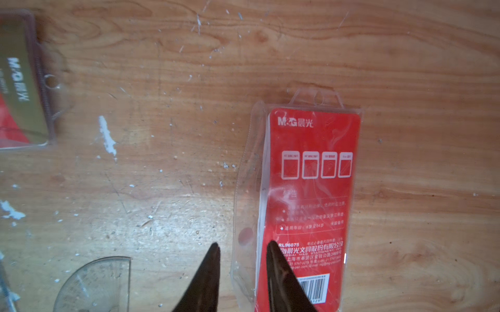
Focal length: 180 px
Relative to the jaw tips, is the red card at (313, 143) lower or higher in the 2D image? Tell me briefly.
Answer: The red card at (313, 143) is higher in the 2D image.
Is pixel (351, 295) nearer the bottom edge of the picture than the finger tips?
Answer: Yes.
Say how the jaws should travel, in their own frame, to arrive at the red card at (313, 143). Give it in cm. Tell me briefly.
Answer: That's 4.9 centimeters right, 3.6 centimeters up and 5.4 centimeters forward.
